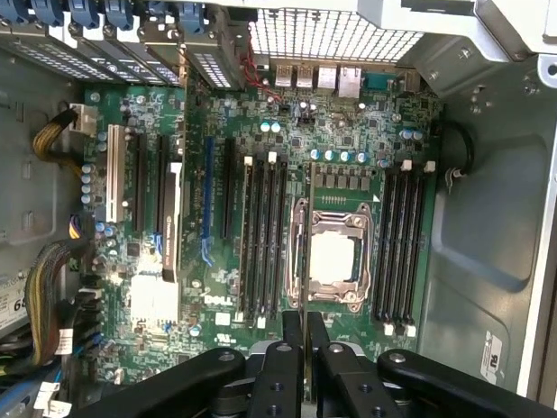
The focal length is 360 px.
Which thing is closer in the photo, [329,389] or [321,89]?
[329,389]

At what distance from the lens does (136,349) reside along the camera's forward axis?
0.338 meters

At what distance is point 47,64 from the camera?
10.34 inches

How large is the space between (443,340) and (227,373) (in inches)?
9.94

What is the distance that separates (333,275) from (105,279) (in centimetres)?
21.5

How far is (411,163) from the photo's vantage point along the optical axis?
0.986 feet

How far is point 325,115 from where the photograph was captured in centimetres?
31.6

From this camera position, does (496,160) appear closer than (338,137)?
Yes

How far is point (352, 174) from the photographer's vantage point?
12.60 inches

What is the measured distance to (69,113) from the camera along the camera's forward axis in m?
0.270

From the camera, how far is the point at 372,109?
315 mm

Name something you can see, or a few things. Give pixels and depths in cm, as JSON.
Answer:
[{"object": "processor socket", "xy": [333, 259], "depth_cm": 32.0}, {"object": "motherboard", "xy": [284, 129], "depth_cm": 31.8}]

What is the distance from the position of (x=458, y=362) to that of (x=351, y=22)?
9.70 inches

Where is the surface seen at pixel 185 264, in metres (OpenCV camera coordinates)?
(-0.071, 0.042, 0.270)

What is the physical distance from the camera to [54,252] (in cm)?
25.2

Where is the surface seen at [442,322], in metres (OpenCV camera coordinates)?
(0.136, 0.094, 0.292)

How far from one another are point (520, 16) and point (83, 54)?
0.846 feet

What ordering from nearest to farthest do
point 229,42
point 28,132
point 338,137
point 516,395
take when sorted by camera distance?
point 516,395 → point 229,42 → point 28,132 → point 338,137
